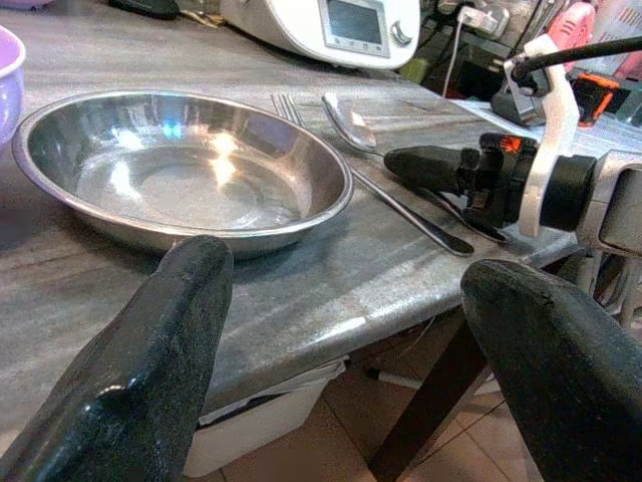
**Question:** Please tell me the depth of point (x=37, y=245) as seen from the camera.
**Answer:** Approximately 6.9in.

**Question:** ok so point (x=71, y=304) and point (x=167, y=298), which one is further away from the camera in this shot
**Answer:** Point (x=71, y=304).

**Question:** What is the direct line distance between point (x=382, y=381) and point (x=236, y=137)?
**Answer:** Approximately 36.1in.

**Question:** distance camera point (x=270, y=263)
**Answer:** Approximately 8.1in.

